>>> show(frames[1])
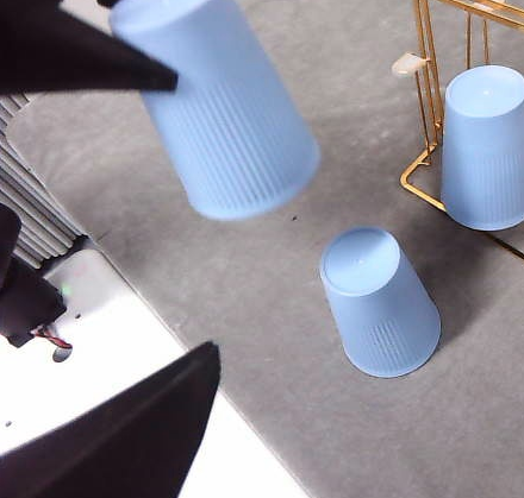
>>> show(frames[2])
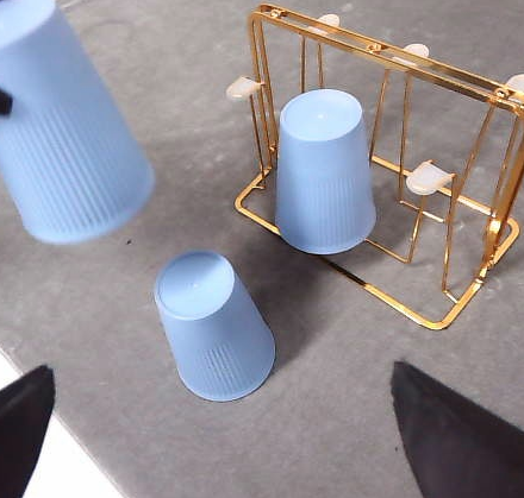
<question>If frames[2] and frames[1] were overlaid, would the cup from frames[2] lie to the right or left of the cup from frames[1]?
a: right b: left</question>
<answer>b</answer>
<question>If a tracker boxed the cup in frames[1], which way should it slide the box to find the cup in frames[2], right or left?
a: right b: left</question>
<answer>b</answer>
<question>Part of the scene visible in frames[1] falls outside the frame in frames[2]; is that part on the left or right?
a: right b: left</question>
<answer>b</answer>
